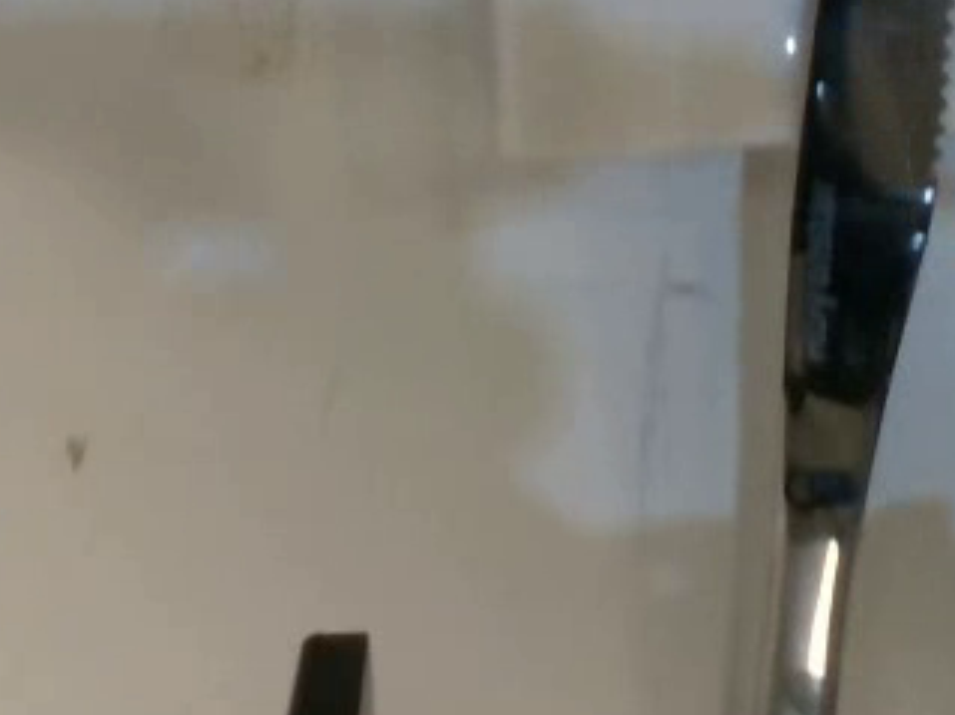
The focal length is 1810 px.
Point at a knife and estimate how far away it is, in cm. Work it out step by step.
Location: (881, 52)
Edges: (789, 302), (905, 314)
Size in pixels = sqrt((905 - 789)^2 + (314 - 302)^2) = 117 px
True size: about 1.5 cm
Depth = focal length * true size / size in pixels = 1810 * 1.5 / 117 = 23.2 cm
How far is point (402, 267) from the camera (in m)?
0.26
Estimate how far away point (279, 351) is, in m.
0.27
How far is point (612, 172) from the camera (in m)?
0.26
